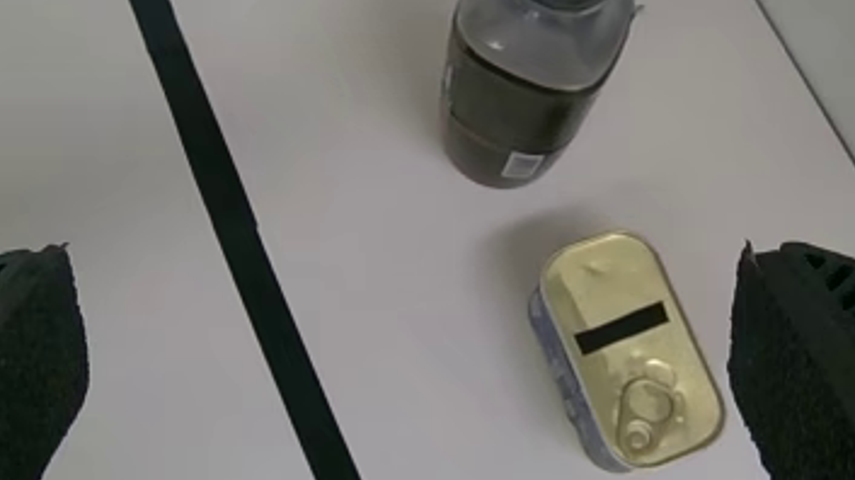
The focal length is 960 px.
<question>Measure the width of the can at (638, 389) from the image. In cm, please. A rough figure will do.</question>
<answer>6 cm wide.</answer>
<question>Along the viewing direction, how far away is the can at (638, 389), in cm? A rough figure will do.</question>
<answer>The can at (638, 389) sits about 40 cm away.</answer>
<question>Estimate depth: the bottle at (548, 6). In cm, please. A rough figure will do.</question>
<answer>Somewhere near 34 cm.</answer>
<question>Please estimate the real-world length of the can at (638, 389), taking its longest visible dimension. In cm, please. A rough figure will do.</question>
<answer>About 10 cm.</answer>
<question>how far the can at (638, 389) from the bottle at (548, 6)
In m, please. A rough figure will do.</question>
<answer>approx 0.17 m</answer>
